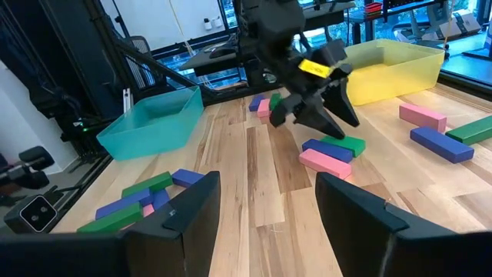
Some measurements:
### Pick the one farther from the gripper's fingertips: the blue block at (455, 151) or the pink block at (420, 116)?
The pink block.

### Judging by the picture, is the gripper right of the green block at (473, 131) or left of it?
Left.

